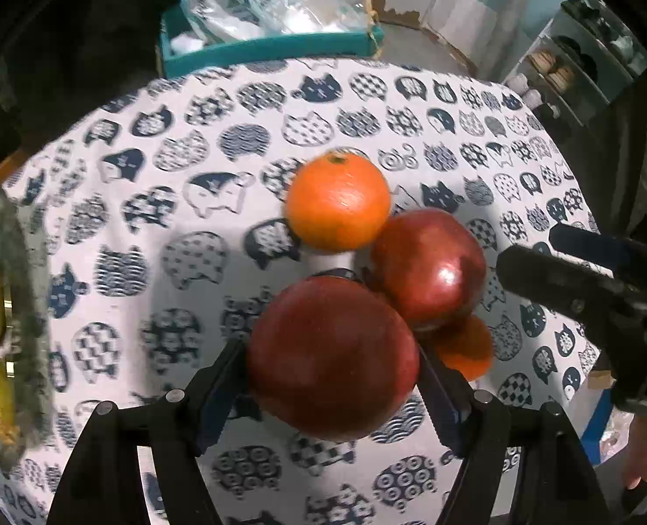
Tell me if the orange located at x=337, y=200 is nearer to the camera than 0.09 metres. Answer: nope
Tell me the distance from the camera to the red apple located at x=332, y=357. Reply in plain English. Answer: Maybe 0.081 metres.
closer one? the point at x=201, y=419 / the point at x=269, y=84
Reply in plain English. Answer: That's the point at x=201, y=419.
how much further back is the point at x=529, y=109 compared to the point at x=190, y=129
Reply in plain English. Answer: That's about 0.099 metres.
